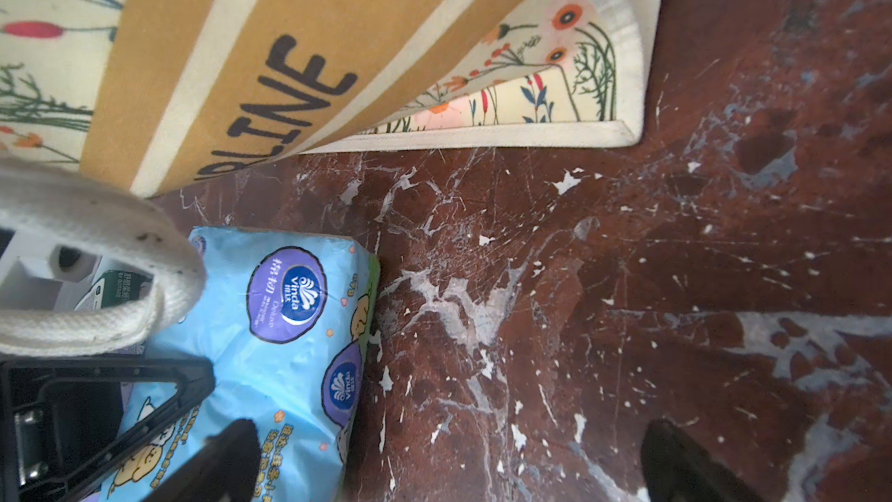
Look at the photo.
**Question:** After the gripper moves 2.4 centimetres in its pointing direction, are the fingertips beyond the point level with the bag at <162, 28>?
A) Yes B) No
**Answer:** B)

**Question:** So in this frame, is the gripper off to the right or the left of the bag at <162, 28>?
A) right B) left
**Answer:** A)

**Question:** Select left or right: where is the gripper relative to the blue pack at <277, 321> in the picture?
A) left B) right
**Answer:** B)

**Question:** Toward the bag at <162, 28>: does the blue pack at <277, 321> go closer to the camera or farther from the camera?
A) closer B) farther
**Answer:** A)

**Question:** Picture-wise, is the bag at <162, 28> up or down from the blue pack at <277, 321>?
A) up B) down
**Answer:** A)

